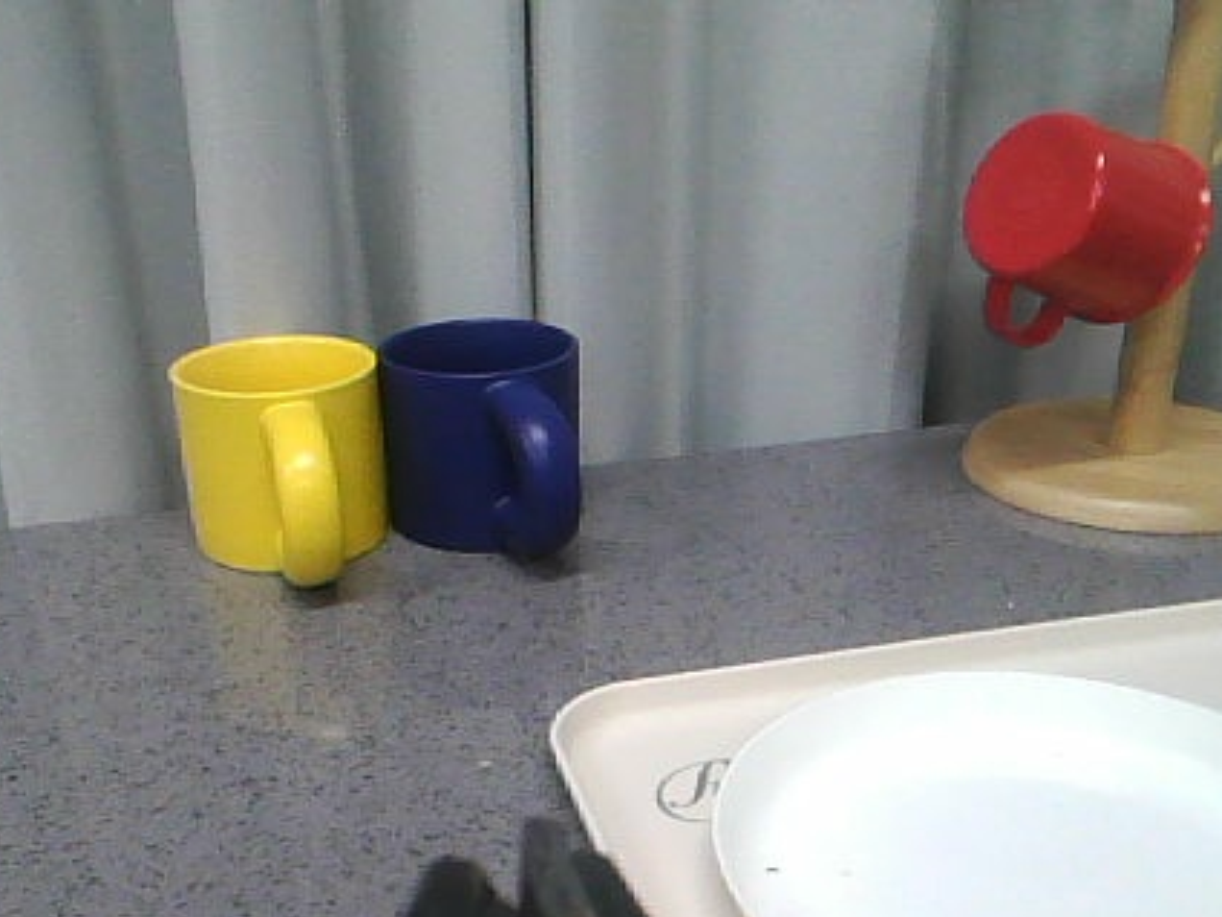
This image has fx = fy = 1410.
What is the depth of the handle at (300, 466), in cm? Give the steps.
Physical size ≈ 7.4 cm
Opposite edges: (291, 401), (317, 584)
Size in the image = √((317 − 291)² + (584 − 401)²) = 185 px
Depth = focal length × physical size ÷ size in the image = 1410 × 7.4 ÷ 185 = 56.4 cm
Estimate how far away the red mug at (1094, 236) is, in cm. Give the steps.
Physical size ≈ 8.7 cm
Opposite edges: (1064, 114), (1116, 321)
Size in the image = √((1116 − 1064)² + (321 − 114)²) = 213 px
Depth = focal length × physical size ÷ size in the image = 1410 × 8.7 ÷ 213 = 57.6 cm
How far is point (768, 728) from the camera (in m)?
0.44
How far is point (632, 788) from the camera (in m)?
0.45
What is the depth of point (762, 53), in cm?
64.5
